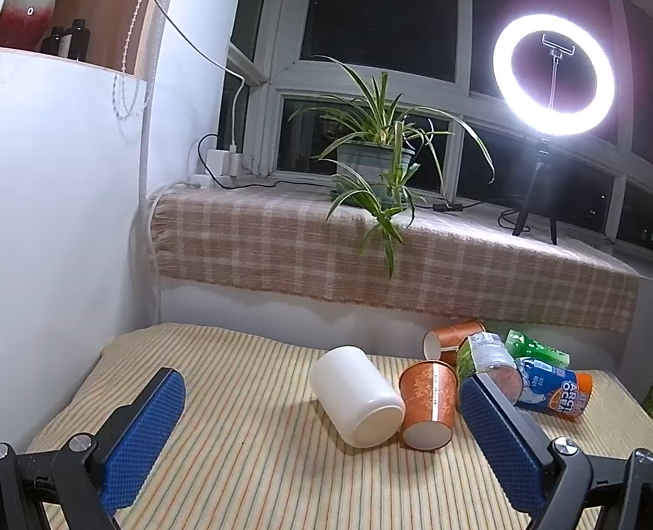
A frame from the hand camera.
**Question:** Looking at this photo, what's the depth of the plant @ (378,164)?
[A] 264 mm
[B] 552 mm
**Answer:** B

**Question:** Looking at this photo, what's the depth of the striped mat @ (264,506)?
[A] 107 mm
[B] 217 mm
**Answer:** B

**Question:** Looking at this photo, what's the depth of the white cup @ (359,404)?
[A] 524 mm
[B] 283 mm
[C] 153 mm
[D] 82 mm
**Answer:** B

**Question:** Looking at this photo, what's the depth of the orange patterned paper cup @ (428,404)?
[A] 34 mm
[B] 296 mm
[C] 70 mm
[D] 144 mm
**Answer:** B

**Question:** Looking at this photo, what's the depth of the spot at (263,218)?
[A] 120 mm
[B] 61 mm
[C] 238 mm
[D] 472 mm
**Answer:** D

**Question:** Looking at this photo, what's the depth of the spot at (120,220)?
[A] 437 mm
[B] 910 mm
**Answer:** A

